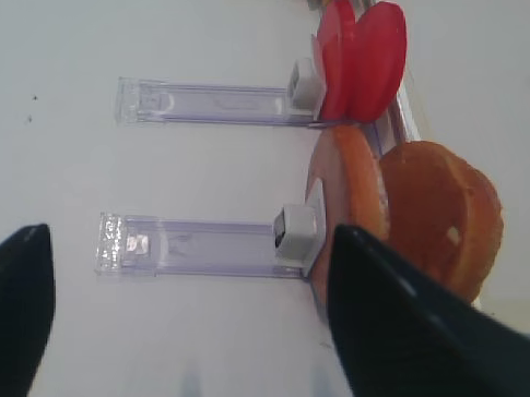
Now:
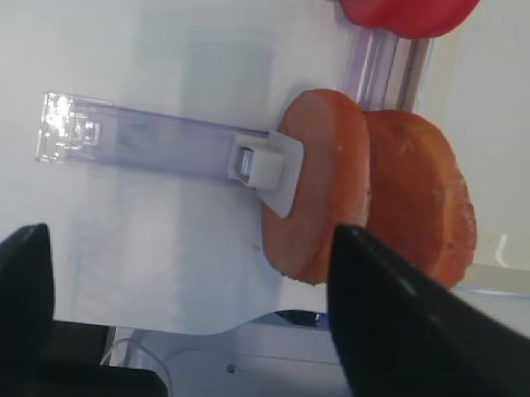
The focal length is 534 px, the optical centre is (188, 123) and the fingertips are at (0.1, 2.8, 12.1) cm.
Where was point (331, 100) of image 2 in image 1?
[334, 138]
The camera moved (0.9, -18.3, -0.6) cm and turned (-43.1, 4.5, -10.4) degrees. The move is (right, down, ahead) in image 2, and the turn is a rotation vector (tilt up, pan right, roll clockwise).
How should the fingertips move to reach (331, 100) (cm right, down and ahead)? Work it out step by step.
Match in image 1: (334, 138)
Lens distortion: small
Without the rotation = (334, 138) rotated by (43.1, -4.5, 10.4) degrees = (363, -305)
Shift in y = -305 − 100 = -405 px
Pixels from centre = -305 − 123 = -428 px
Depth = (focal length × move down − pixels from centre × move ahead) / shift = (534 × (-18.3) − (-428) × (-0.6)) / (-405) = (-9772.2 − 256.8) / (-405) = -10029 / (-405) = 24.8 cm
Right of the camera = (x − centre x) × depth / focal length = (331 − 188) × 24.8 / 534 = 6.6 cm
Down from the camera = (y − centre y) × depth / focal length = (100 − 123) × 24.8 / 534 = -1.1 cm
Offset = (right, down, depth) − fingertips = (6.6, -1.1, 24.8) − (0.1, 2.8, 12.1) = (6.5, -3.9, 12.7) cm
Between the fingers? no
